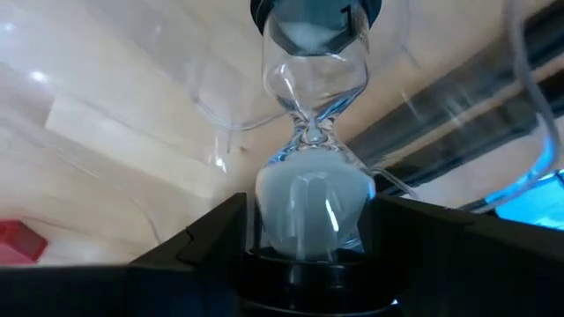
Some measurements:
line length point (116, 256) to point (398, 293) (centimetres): 40.5
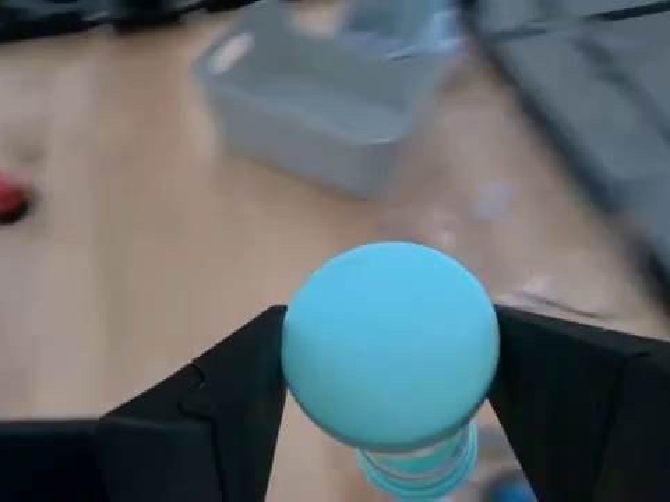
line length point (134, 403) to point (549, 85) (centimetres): 53.9
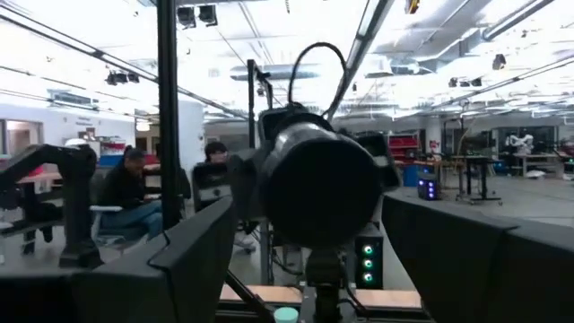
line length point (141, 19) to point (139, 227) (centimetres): 246.6
